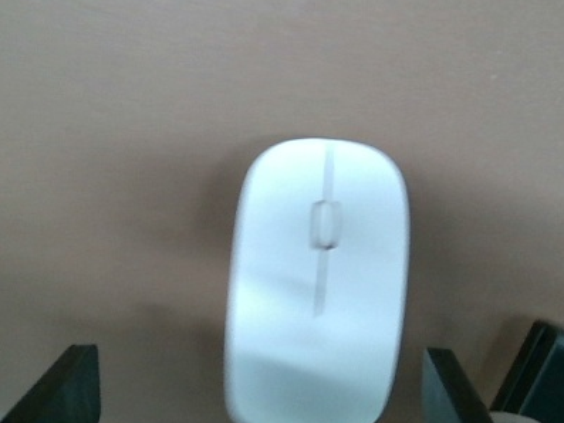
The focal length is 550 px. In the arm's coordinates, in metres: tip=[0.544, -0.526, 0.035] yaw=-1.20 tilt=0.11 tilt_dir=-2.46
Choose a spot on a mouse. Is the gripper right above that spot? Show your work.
Mouse: at (317, 286)
Where the gripper would land: (264, 323)
Offset right in the image ≈ 0.018 m
Offset up in the image ≈ 0.013 m
Image right, in the arm's axes = (cos(yaw), sin(yaw)) = (cos(-1.20), sin(-1.20)) = (0.362, -0.932)
Image up, in the arm's axes = (-sin(yaw), cos(yaw)) = (0.932, 0.362)
Move = offset right * image right + offset up * image up = 0.018 * (0.362, -0.932) + 0.013 * (0.932, 0.362) = (0.019, -0.012) m
Goal = tip + move = (0.544, -0.526) + (0.019, -0.012) = (0.563, -0.538) m
Length of the move = sqrt(0.019^2 + (-0.012)^2) = 0.022 m
Lined up (within 0.02 m)? 0.022 >= 0.02, so no
